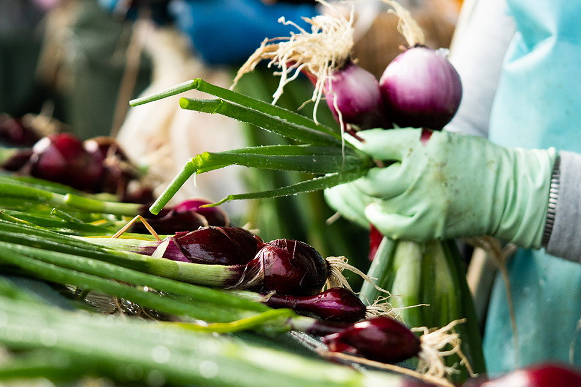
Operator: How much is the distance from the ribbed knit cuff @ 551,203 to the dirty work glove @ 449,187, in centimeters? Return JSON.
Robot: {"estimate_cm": 10.0}
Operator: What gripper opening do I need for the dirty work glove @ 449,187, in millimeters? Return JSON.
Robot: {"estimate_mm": 94}
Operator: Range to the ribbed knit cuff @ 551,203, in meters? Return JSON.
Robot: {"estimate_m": 0.820}
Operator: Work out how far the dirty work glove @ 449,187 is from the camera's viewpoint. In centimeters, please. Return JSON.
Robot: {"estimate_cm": 80.6}
